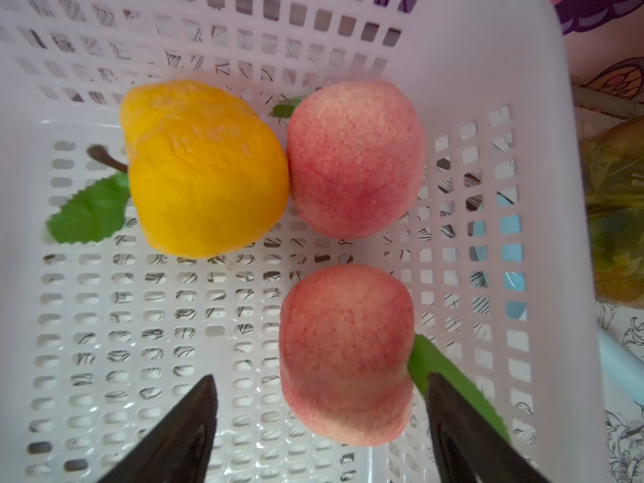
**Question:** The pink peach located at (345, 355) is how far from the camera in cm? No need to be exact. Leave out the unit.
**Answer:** 10

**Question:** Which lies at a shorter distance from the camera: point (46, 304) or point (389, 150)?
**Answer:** point (389, 150)

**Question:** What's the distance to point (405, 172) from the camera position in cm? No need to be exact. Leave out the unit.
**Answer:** 11

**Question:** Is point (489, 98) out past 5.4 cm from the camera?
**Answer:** yes

